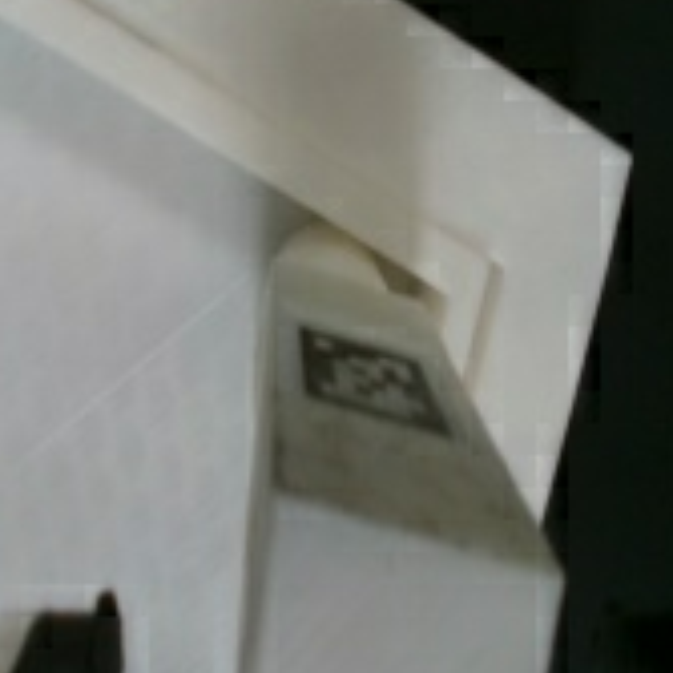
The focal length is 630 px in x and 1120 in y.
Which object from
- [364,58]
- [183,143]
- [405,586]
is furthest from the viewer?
[183,143]

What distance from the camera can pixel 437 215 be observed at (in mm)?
128

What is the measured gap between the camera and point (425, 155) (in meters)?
0.13

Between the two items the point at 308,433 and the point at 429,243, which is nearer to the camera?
the point at 308,433

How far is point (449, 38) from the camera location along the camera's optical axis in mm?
124

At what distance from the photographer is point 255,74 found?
0.400 ft

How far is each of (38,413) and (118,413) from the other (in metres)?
0.02

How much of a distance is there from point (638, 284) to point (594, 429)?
0.076 ft

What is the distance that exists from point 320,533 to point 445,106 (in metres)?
0.07

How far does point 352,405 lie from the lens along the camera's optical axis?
0.08 meters

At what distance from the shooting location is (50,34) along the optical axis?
11.9 centimetres

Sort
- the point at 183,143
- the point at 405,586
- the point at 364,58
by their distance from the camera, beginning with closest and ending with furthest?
the point at 405,586
the point at 364,58
the point at 183,143

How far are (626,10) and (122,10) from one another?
0.11m

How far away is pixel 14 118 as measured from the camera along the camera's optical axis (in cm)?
14.3

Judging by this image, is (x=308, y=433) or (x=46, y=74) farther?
(x=46, y=74)

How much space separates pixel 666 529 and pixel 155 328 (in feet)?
0.45

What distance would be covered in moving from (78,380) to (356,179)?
76 mm

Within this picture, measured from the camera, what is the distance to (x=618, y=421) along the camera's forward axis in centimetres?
16.7

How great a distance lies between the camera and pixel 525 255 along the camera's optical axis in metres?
0.13

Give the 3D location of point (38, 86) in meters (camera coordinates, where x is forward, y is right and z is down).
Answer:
(0.143, -0.068, -0.032)

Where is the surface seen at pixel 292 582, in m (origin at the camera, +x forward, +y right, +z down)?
(0.064, -0.004, 0.014)

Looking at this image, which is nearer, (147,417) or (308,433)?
(308,433)

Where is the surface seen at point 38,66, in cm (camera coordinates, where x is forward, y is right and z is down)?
(14.2, -6.7, -3.4)
